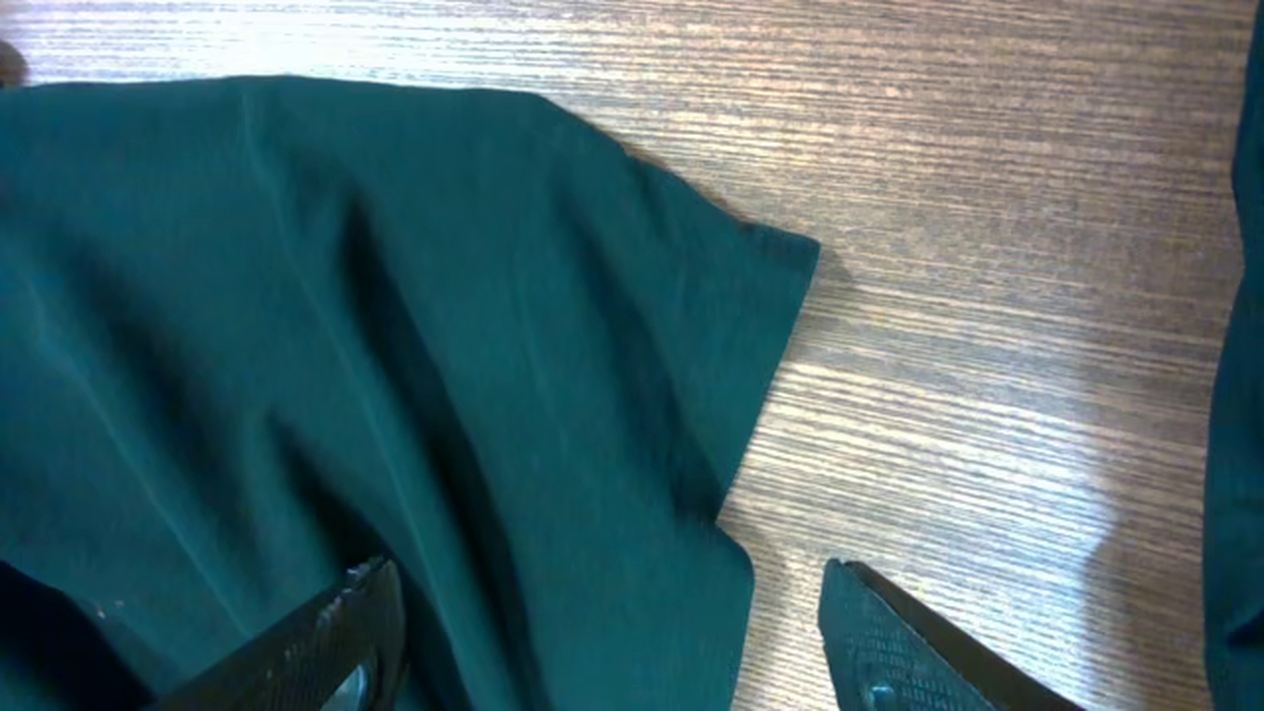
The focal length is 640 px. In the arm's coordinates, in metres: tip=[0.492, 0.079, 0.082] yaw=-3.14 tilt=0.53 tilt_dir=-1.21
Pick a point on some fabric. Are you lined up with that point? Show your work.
Fabric: at (397, 332)
Spot straight below the gripper: (689, 499)
Gap right in the image ≈ -0.094 m
Gap up in the image ≈ 0.048 m
Image right, in the arm's axes = (cos(yaw), sin(yaw)) = (cos(-3.14), sin(-3.14)) = (-1.000, -0.002)
Image up, in the arm's axes = (-sin(yaw), cos(yaw)) = (0.002, -1.000)
Move = gap right × image right + gap up × image up = -0.094 × (-1.000, -0.002) + 0.048 × (0.002, -1.000) = (0.094, -0.048) m
Goal = tip + move = (0.492, 0.079) + (0.094, -0.048) = (0.586, 0.031) m
Distance to move = √(0.094² + (-0.048)²) = 0.106 m
Lined up (within 0.02 m)? 0.106 ≥ 0.02, so no
